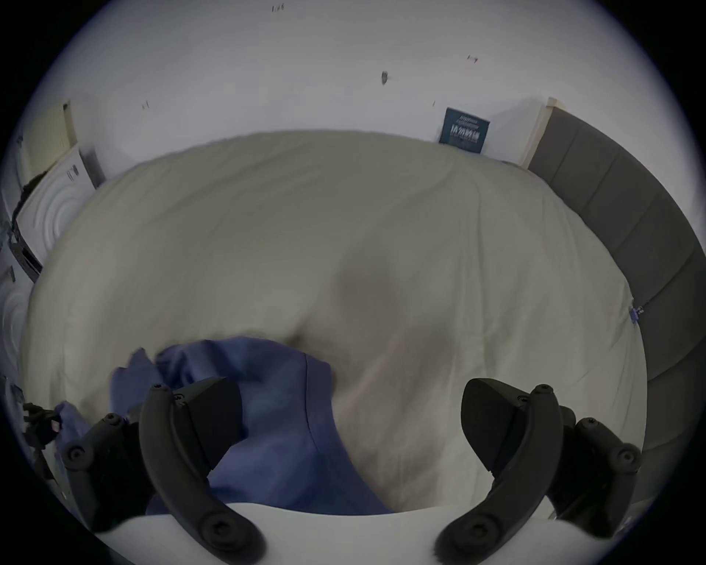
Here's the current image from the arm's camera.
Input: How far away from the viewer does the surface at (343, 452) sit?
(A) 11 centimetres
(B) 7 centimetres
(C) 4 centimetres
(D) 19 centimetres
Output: A
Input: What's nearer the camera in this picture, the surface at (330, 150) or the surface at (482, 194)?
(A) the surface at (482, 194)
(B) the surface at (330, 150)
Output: A
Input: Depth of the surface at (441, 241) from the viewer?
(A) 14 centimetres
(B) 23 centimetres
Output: B
